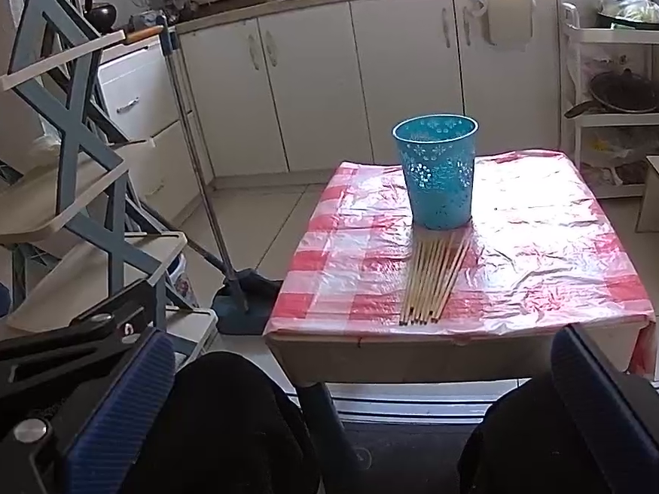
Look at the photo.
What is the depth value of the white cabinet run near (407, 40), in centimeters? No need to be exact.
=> The camera is 159 cm from the white cabinet run near (407, 40).
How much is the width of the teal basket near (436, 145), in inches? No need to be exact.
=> The teal basket near (436, 145): about 4 in.
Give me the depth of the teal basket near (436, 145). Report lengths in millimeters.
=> I'd estimate 660 mm.
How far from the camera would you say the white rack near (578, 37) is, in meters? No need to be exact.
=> About 1.23 m from the camera.
